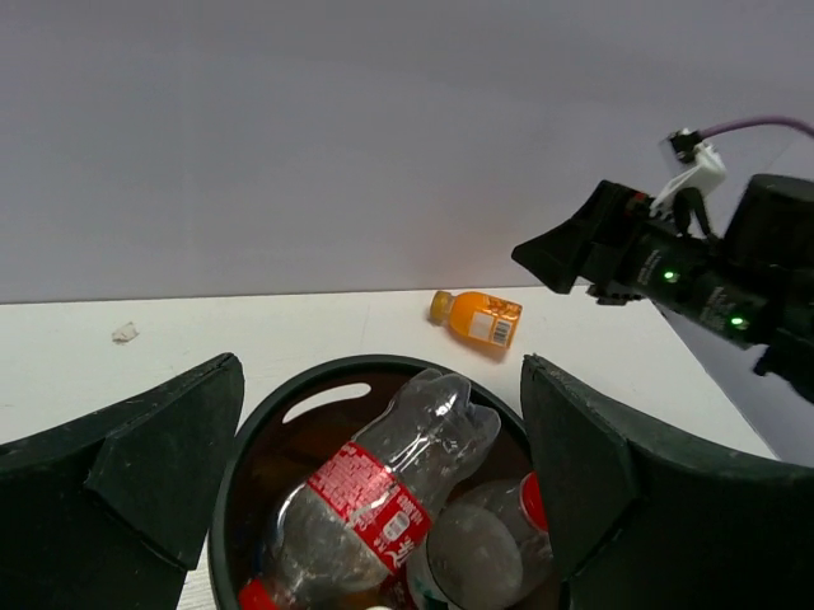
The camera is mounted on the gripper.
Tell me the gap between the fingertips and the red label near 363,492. 11.2 cm
